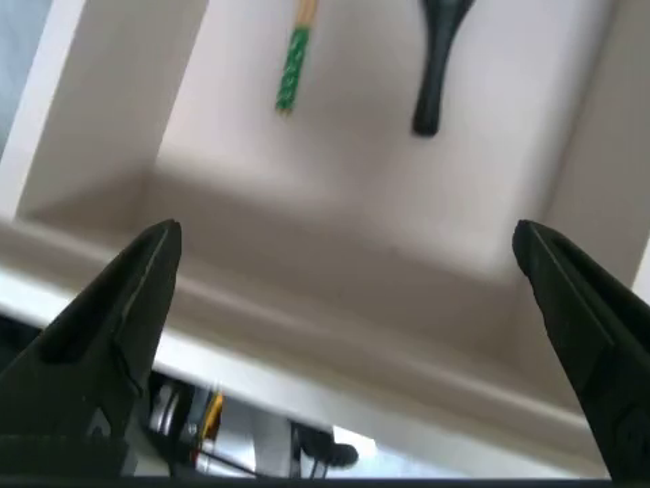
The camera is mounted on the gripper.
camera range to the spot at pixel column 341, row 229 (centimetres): 38.2
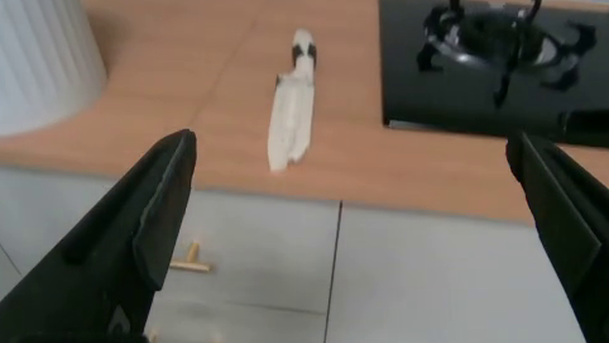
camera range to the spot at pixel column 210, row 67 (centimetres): 49.0
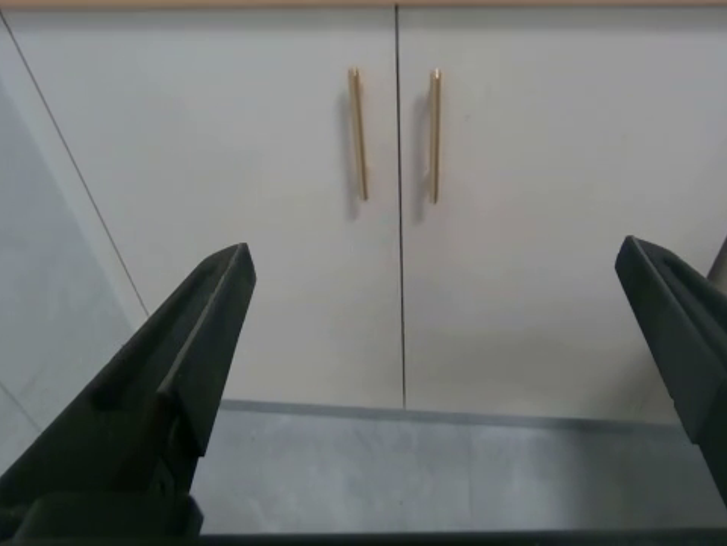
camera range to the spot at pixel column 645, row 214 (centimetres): 58.8
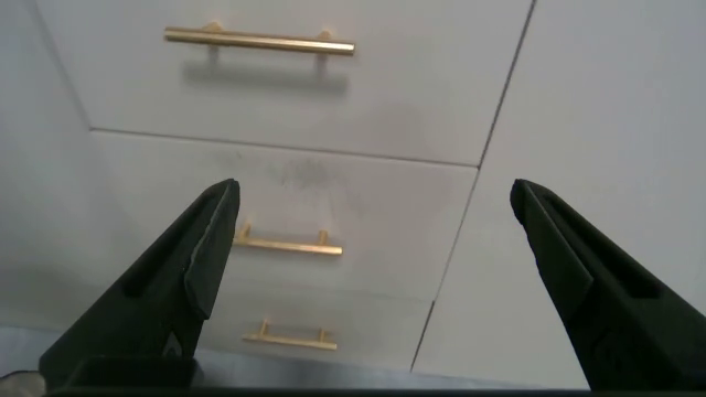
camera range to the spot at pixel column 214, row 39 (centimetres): 29.4
